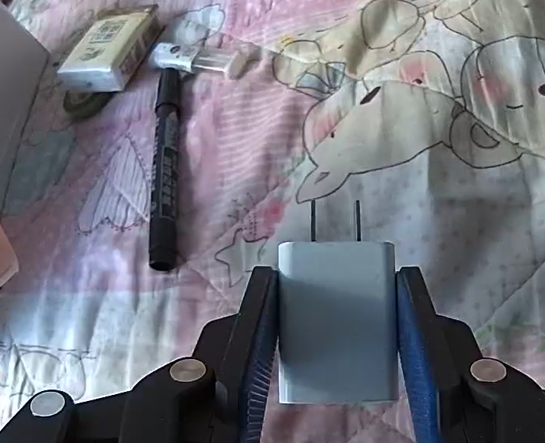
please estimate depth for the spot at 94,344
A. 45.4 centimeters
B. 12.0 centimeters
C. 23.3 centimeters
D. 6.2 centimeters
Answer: C
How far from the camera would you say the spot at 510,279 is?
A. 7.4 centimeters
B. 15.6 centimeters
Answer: B
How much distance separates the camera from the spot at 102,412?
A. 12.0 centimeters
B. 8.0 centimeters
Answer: B
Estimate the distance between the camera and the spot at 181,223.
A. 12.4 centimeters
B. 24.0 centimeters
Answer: B
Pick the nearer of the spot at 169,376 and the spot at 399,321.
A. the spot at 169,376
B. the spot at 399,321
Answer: A
